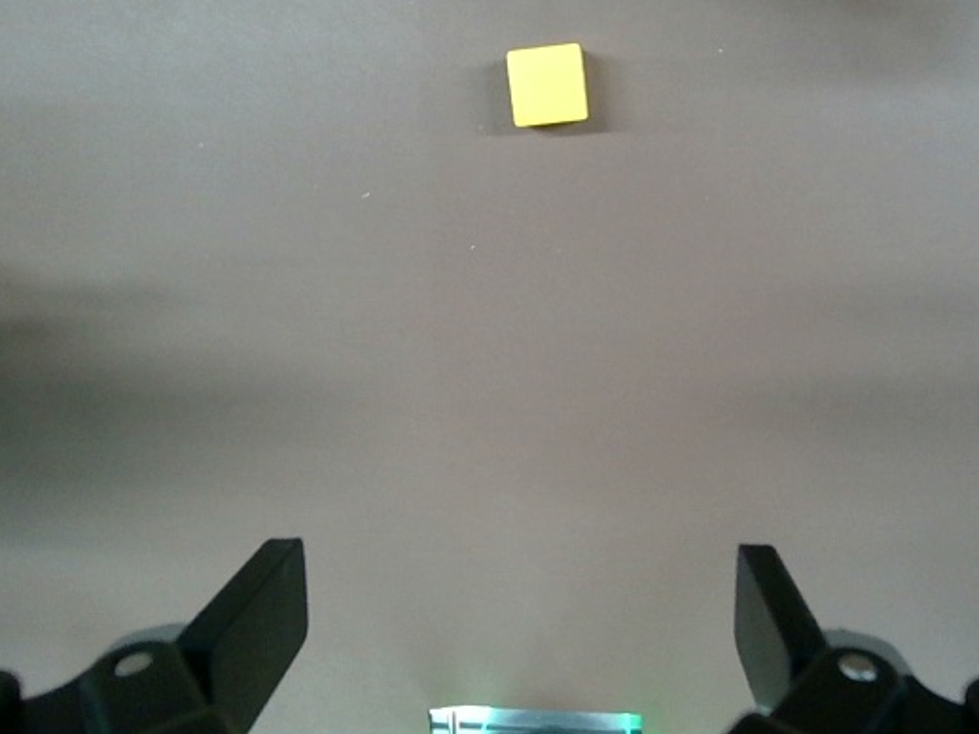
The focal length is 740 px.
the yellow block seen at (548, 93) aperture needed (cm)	5.1
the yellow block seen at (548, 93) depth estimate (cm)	49.1
